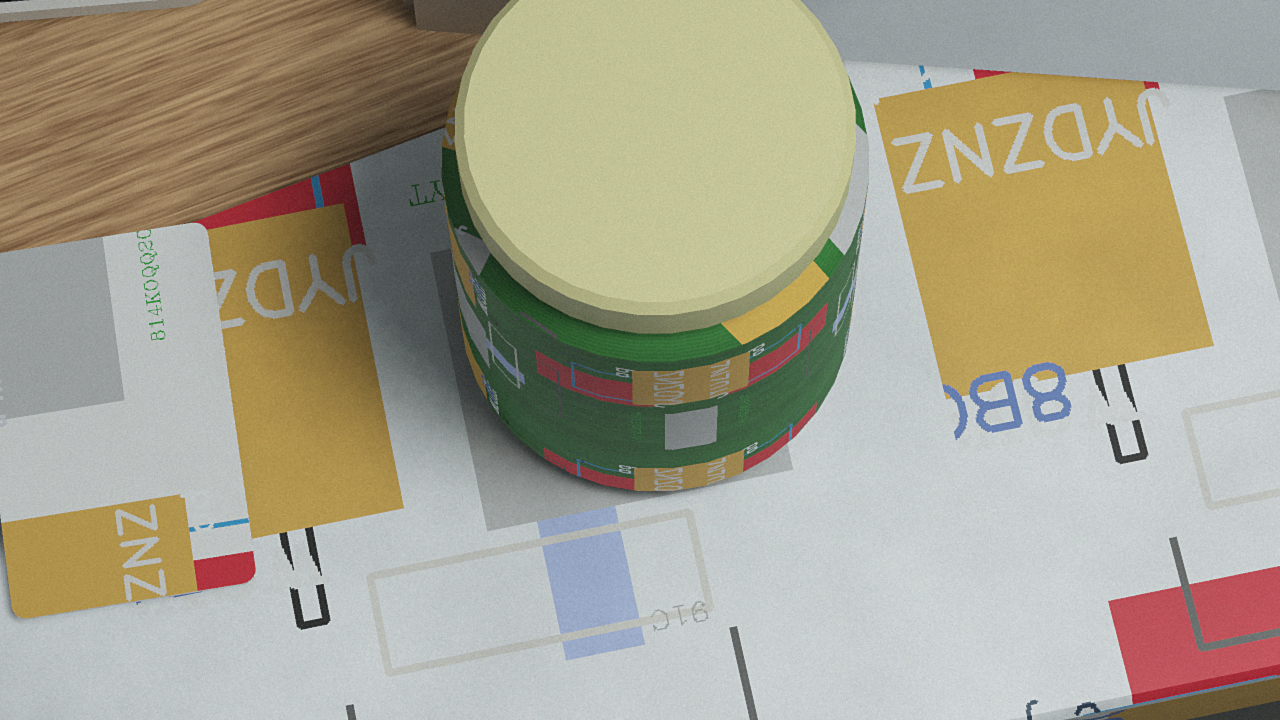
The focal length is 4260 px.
1. please estimate depth for the jar seen at (655, 230)
(Unit: metres) Digits only.
0.844
2. I'd like to know the distance between the spot at pixel (30, 282) and the card seen at (117, 425). (Unit: metres) Digits only.
0.040
3. Camera-to-spot at pixel (550, 17) range? (Unit: metres) Digits only.
0.859
4. distance camera the card seen at (117, 425)
(Unit: metres) Digits only.
0.949
5. Estimate depth: the spot at pixel (939, 687). (Unit: metres) Digits only.
0.930
6. Less than 2 m between the lens and the spot at pixel (825, 618)?
Yes
7. How far is the spot at pixel (430, 221) from where the picture was taken? (Unit: metres) Digits only.
0.967
